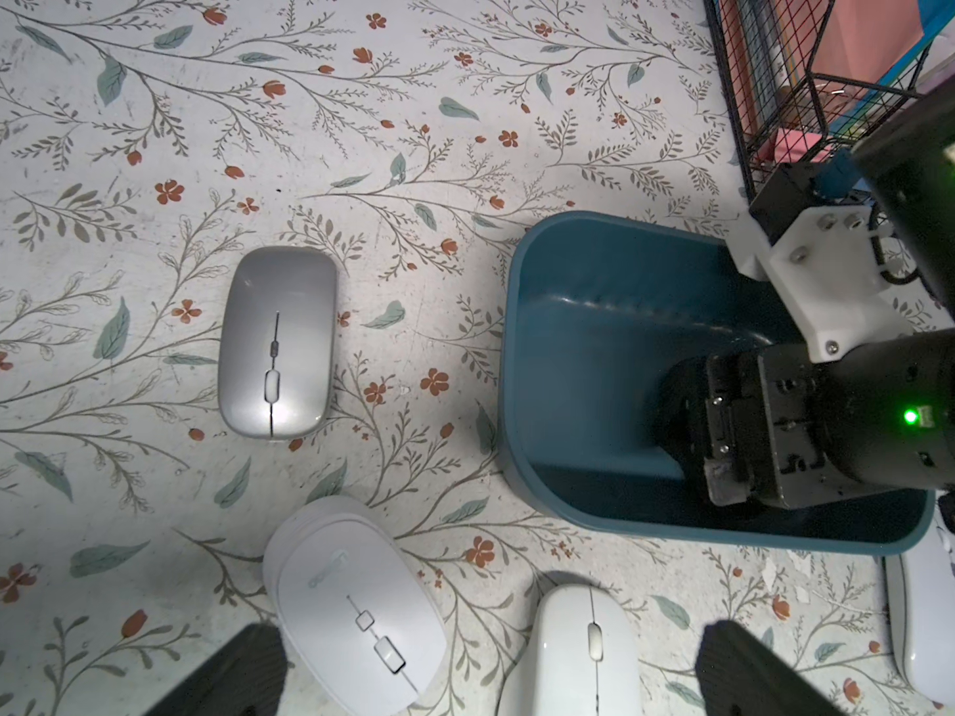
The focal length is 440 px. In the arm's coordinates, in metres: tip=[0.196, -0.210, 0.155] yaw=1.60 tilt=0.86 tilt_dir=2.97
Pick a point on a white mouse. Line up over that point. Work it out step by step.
White mouse: pixel (939, 619)
Where the gripper would land: (427, 606)
Error right in the picture ≈ 0.303 m
Error up in the picture ≈ -0.013 m
Picture right, in the arm's axes = (cos(yaw), sin(yaw)) = (cos(1.60), sin(1.60)) = (-0.029, 1.000)
Picture up, in the arm's axes = (-sin(yaw), cos(yaw)) = (-1.000, -0.029)
Move = error right × picture right + error up × picture up = 0.303 × (-0.029, 1.000) + (-0.013) × (-1.000, -0.029) = (0.004, 0.303) m
New position = tip + move = (0.196, -0.210) + (0.004, 0.303) = (0.200, 0.093) m
Length of the move = √(0.004² + 0.303²) = 0.303 m
Lined up before moving (within 0.02 m)? 0.303 ≥ 0.02, so no
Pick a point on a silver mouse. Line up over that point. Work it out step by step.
Silver mouse: pixel (282, 297)
Where the gripper would land: (427, 606)
Error right in the picture ≈ -0.084 m
Error up in the picture ≈ 0.145 m
Picture right, in the arm's axes = (cos(yaw), sin(yaw)) = (cos(1.60), sin(1.60)) = (-0.029, 1.000)
Picture up, in the arm's axes = (-sin(yaw), cos(yaw)) = (-1.000, -0.029)
Move = error right × picture right + error up × picture up = -0.084 × (-0.029, 1.000) + 0.145 × (-1.000, -0.029) = (-0.143, -0.088) m
New position = tip + move = (0.196, -0.210) + (-0.143, -0.088) = (0.053, -0.298) m
Length of the move = √((-0.143)² + (-0.088)²) = 0.168 m
Lined up before moving (within 0.02 m)? 0.168 ≥ 0.02, so no
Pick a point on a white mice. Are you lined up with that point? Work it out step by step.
White mice: pixel (571, 713)
Where the gripper would land: (427, 606)
Error right in the picture ≈ 0.066 m
Error up in the picture ≈ -0.042 m
Picture right, in the arm's axes = (cos(yaw), sin(yaw)) = (cos(1.60), sin(1.60)) = (-0.029, 1.000)
Picture up, in the arm's axes = (-sin(yaw), cos(yaw)) = (-1.000, -0.029)
Move = error right × picture right + error up × picture up = 0.066 × (-0.029, 1.000) + (-0.042) × (-1.000, -0.029) = (0.040, 0.067) m
New position = tip + move = (0.196, -0.210) + (0.040, 0.067) = (0.236, -0.143) m
Length of the move = √(0.040² + 0.067²) = 0.078 m
Lined up (within 0.02 m)? 0.078 ≥ 0.02, so no
